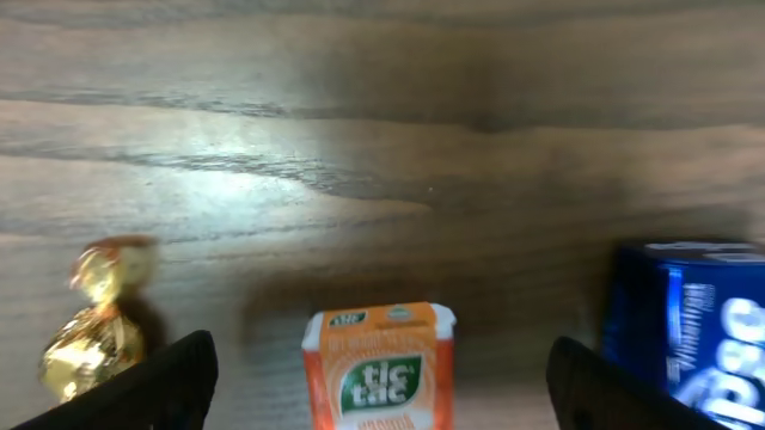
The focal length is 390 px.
| the blue gum pack seen at [692, 329] lateral offset | Right: 0.079 meters. |
| distance, fingertips to the gold-wrapped candy seen at [103, 317] | 0.076 meters. |
| fingertip move to the orange candy box seen at [383, 366] | Right: 0.002 meters, down: 0.002 meters and back: 0.000 meters. |
| fingertip plane to the blue gum pack seen at [692, 329] | 0.008 meters. |
| gripper line to the blue gum pack seen at [692, 329], vertical (wrist cam) | Up: 0.007 meters. |
